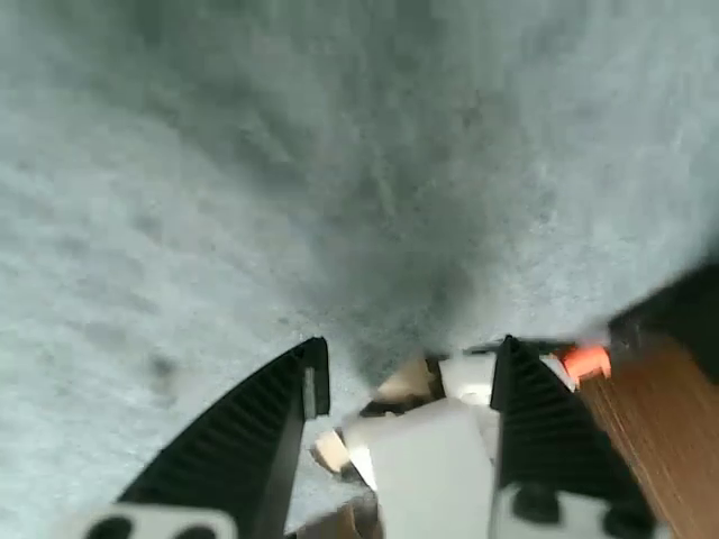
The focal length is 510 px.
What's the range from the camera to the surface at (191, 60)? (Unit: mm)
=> Around 104mm.
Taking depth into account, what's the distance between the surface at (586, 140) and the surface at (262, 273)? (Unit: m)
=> Around 0.097m.
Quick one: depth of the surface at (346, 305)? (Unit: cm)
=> Around 16.6cm.
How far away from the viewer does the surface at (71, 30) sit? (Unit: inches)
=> Around 3.8in.
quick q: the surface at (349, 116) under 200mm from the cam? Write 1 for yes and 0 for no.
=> 1
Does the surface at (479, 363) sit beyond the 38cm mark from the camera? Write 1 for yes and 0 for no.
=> 0
